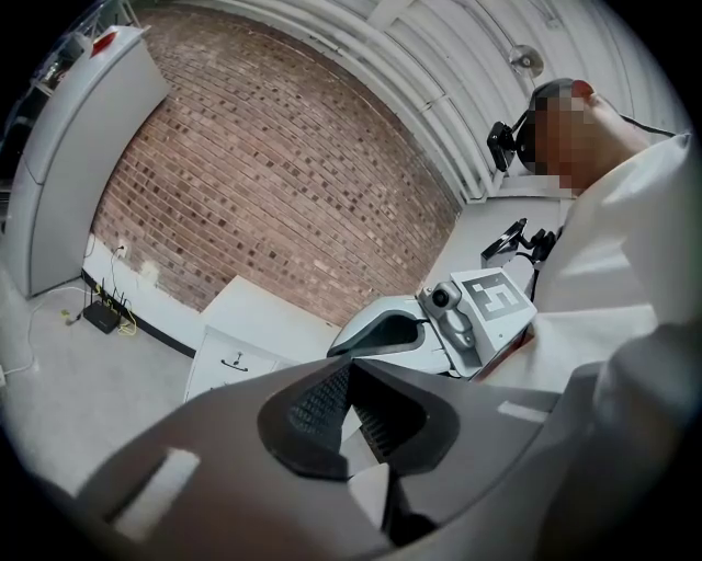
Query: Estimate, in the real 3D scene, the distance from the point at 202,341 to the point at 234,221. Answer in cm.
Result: About 73 cm.
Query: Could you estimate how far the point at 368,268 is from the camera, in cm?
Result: I'd say 133 cm.
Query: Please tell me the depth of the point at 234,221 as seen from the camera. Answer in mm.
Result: Approximately 876 mm.
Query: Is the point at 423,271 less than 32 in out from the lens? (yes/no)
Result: no
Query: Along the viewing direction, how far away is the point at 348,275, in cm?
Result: Roughly 128 cm from the viewpoint.
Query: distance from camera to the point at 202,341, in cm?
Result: 48 cm.
